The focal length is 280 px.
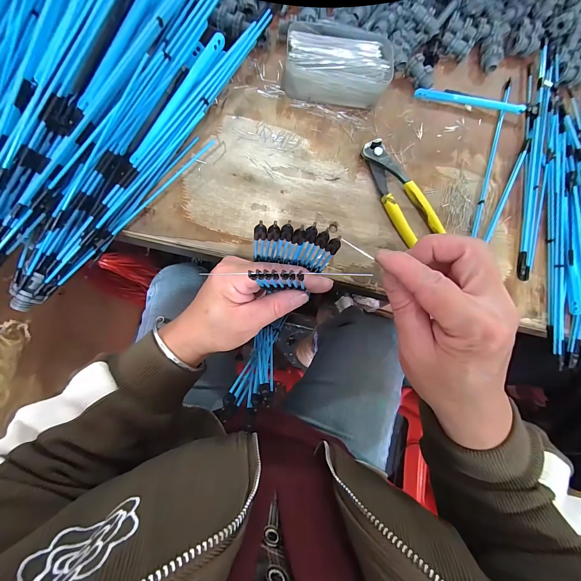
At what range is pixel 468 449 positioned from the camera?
191 mm

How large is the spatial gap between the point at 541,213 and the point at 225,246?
0.394m

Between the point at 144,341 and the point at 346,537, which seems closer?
the point at 346,537

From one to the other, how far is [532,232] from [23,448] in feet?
1.818

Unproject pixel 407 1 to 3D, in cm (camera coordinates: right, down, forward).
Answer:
(14.8, -36.3, 35.6)

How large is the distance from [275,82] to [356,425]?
0.457m

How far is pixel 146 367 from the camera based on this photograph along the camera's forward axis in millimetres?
241

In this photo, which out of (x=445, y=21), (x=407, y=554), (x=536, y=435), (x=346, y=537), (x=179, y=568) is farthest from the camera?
(x=445, y=21)

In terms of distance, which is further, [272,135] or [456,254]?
[272,135]

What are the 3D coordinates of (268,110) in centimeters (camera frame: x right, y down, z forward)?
(-2.6, -21.0, 33.1)

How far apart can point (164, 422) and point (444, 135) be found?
45.7 cm

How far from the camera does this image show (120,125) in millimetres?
244

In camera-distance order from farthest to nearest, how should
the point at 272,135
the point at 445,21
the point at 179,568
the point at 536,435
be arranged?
the point at 445,21
the point at 272,135
the point at 536,435
the point at 179,568

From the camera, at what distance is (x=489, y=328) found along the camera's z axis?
0.148 m

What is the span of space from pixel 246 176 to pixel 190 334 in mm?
187

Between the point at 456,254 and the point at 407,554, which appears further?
the point at 456,254

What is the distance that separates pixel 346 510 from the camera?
0.540 feet

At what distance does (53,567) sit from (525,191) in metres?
0.545

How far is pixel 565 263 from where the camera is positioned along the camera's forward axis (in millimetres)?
340

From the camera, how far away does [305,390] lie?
0.475m

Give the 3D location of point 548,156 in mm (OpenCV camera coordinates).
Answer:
(331, -171, 363)

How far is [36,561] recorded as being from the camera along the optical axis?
0.139 m

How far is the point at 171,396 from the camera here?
26.6cm
